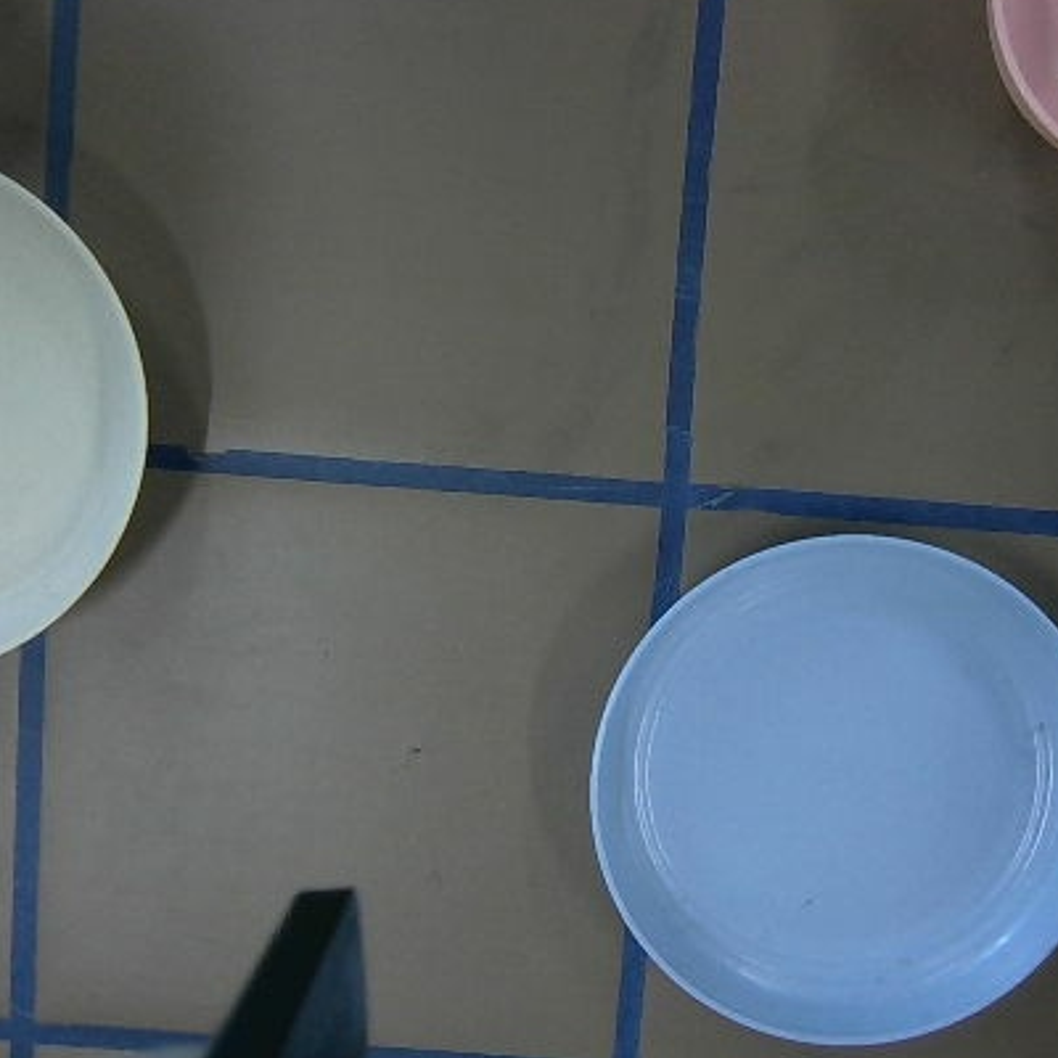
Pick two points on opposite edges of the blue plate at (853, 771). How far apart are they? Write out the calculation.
Physical size ≈ 19.9 cm
Opposite edges: (851, 538), (851, 1043)
Size in pixels = 1043 - 538 = 505 px
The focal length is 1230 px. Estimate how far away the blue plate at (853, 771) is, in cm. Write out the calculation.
Depth = focal length * physical size / size in pixels = 1230 * 19.9 / 505 = 48.5 cm
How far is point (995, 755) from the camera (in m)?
0.493
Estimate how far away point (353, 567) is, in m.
0.490
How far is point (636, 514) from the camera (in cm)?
48.9
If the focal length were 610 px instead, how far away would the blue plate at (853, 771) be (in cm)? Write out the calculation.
Depth = focal length * physical size / size in pixels = 610 * 19.9 / 505 = 24.0 cm
